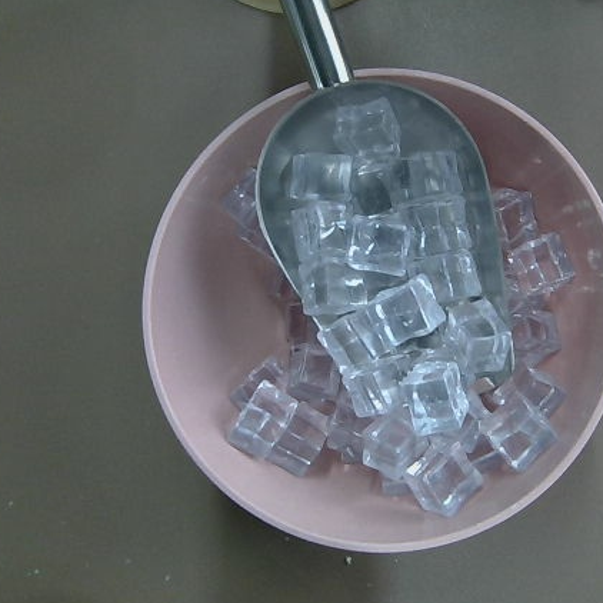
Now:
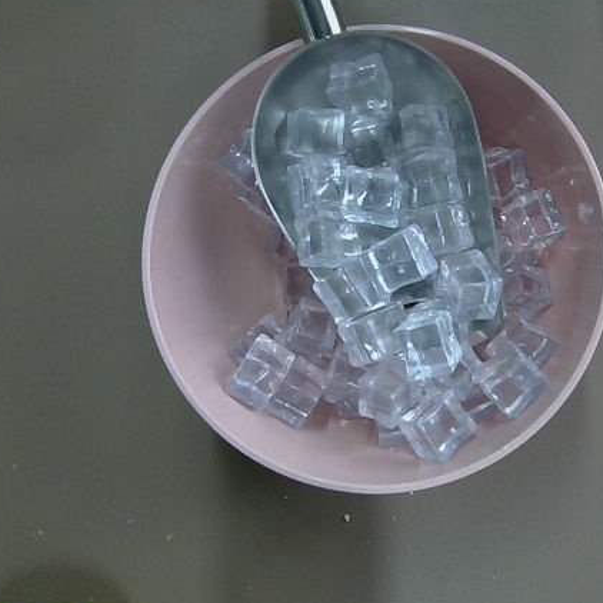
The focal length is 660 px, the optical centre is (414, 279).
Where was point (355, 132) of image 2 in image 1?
[361, 176]
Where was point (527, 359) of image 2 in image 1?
[535, 410]
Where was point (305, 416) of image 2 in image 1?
[307, 464]
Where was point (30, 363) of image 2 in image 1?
[26, 399]
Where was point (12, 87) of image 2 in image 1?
[9, 115]
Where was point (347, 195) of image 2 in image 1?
[354, 244]
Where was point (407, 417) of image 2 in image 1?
[413, 470]
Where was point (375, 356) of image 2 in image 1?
[379, 407]
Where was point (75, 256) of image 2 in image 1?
[72, 289]
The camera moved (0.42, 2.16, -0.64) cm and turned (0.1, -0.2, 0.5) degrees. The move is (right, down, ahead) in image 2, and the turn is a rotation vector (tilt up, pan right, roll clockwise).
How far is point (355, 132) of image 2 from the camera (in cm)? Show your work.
In image 1: (361, 176)
Lens distortion: small
Corrected for the turn = (361, 176) rotated by (-0.1, 0.2, -0.5) degrees = (362, 178)
Disparity in y = 178 - 132 = 46 px
Pixels from centre = 178 - 279 = -101 px
Depth = (focal length · move down - pixels from centre · move ahead) / disparity = (660 · 2.16 - (-101) · (-0.64)) / 46 = (1425.6 - 64.64) / 46 = 1360.96 / 46 = 29.6 cm
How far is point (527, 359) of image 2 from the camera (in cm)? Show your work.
In image 1: (535, 410)
Lens distortion: small
Corrected for the turn = (535, 410) rotated by (-0.1, 0.2, -0.5) degrees = (539, 410)
Disparity in y = 410 - 359 = 51 px
Pixels from centre = 410 - 279 = 131 px
Depth = (focal length · move down - pixels from centre · move ahead) / disparity = (660 · 2.16 - 131 · (-0.64)) / 51 = (1425.6 - (-83.84)) / 51 = 1509.44 / 51 = 29.6 cm
